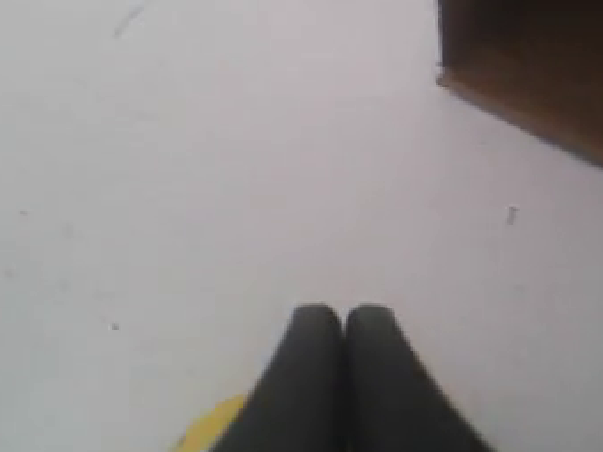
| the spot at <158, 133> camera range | 263 mm |
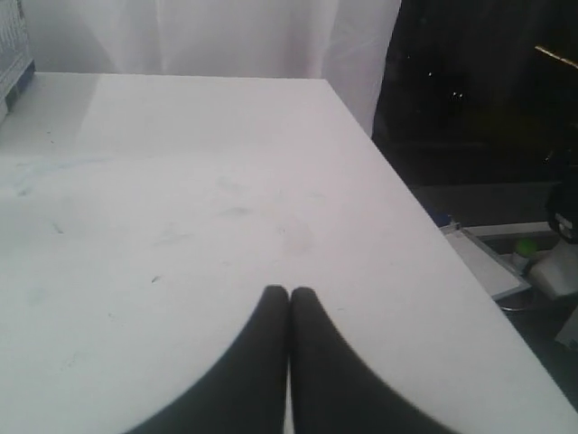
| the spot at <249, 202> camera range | 445 mm |
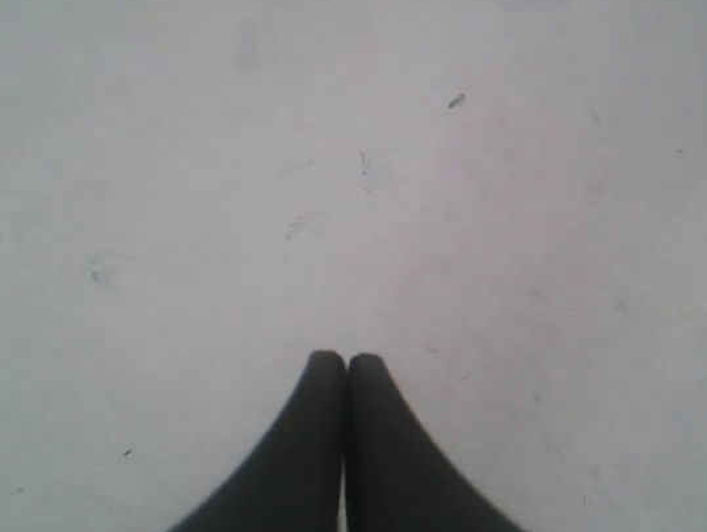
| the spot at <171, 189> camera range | 242 mm |
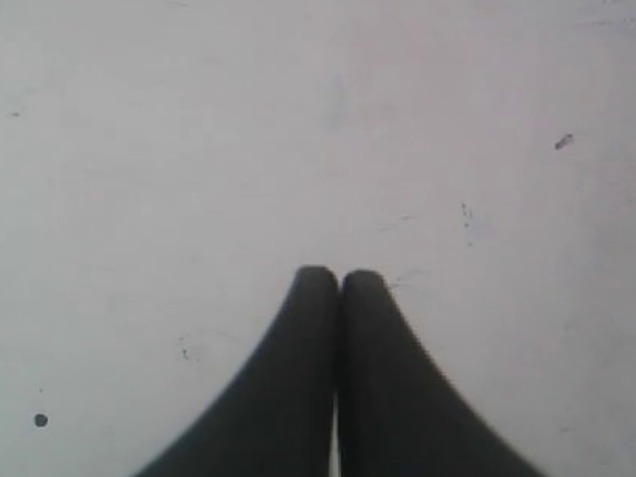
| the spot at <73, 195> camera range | 270 mm |
